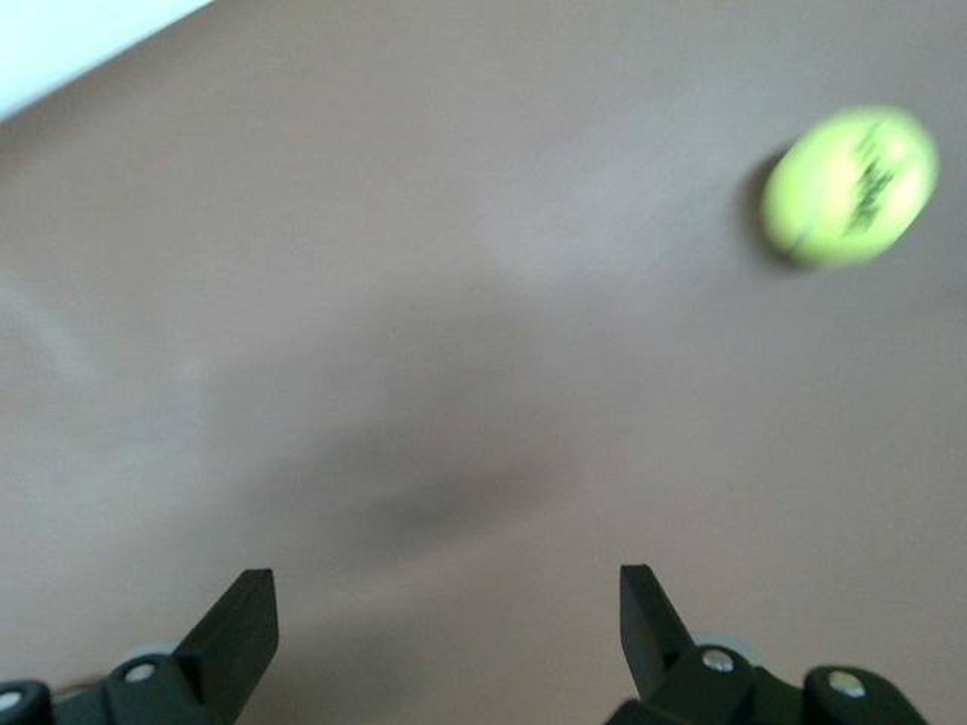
**The tennis ball: lateral and vertical shift needed to align the TCP (centimetres)? Format: JSON Use signs: + is left and down.**
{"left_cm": -17.9, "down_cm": -13.1}

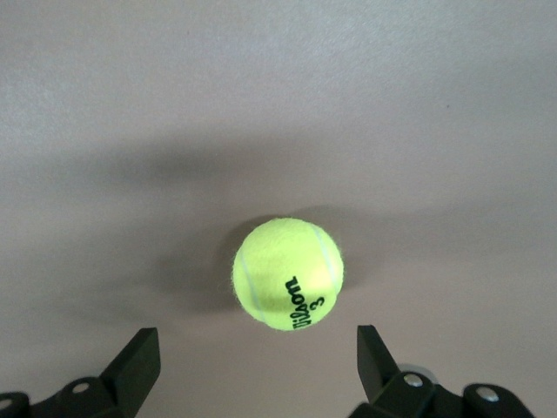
**The tennis ball: lateral and vertical shift needed to align the TCP (centimetres)? Format: JSON Count left and down as positive.**
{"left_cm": -1.6, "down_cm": -2.8}

